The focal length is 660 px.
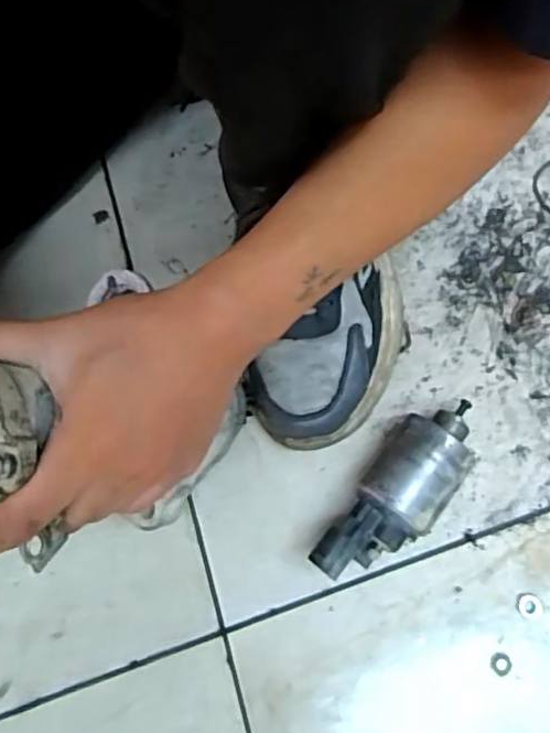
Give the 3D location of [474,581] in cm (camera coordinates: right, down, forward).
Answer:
(12.9, 13.6, 42.4)

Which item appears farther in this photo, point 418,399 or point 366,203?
point 418,399

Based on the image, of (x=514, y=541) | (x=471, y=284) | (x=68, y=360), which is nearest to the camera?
(x=68, y=360)

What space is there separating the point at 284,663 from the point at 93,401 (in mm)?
236

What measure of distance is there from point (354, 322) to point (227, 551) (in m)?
0.171

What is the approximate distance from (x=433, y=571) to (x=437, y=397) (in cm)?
11.4

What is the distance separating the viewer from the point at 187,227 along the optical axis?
0.524 meters

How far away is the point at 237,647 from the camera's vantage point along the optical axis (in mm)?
433

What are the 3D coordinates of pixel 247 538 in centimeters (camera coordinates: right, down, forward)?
(-1.6, 11.1, 45.2)

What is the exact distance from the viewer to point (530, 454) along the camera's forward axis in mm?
441

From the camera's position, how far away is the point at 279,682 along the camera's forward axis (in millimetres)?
425

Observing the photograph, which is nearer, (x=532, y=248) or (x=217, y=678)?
(x=217, y=678)

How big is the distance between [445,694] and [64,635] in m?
0.237

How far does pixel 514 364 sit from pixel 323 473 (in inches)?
6.14

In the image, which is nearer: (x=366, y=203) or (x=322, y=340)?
(x=366, y=203)

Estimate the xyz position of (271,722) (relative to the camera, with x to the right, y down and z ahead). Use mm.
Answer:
(0, 211, 420)

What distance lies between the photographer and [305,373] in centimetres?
42.8

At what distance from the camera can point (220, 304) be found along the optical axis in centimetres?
30.4

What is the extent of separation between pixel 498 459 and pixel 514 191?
21.1 centimetres

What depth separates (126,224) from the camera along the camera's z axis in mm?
531

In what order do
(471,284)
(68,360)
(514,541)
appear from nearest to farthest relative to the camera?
1. (68,360)
2. (514,541)
3. (471,284)

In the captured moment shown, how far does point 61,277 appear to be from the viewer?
51.6 centimetres

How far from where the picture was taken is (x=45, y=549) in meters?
0.304
